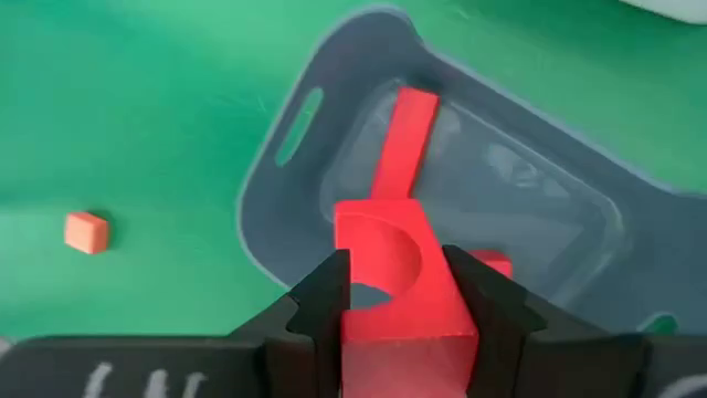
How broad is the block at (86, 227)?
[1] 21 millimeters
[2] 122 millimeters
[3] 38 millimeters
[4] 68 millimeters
3
